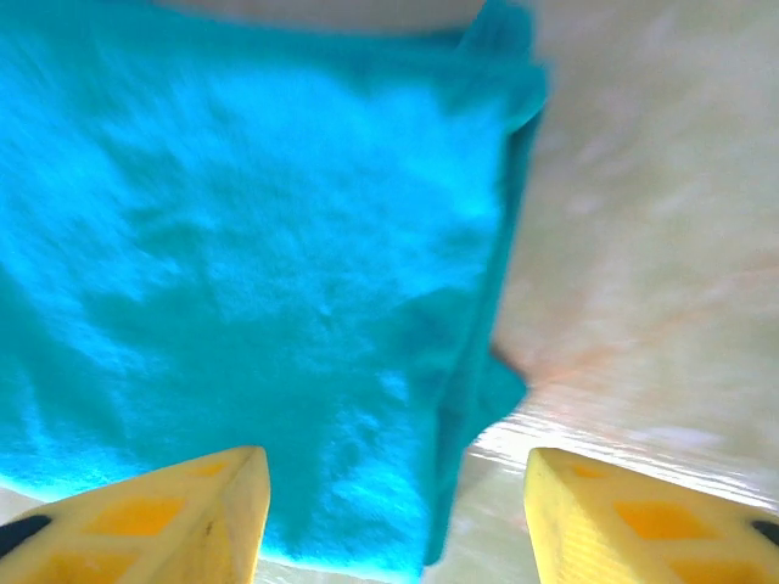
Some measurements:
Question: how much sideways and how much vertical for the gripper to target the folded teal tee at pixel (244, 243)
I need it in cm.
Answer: Shift it 4.8 cm to the left and 1.3 cm up.

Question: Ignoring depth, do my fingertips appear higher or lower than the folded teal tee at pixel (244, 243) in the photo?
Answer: In the photo, the fingertips appear lower than the folded teal tee at pixel (244, 243).

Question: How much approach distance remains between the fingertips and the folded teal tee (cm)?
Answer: 6.7 cm.

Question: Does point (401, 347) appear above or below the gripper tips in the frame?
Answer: Point (401, 347) appears above the gripper tips in the frame.

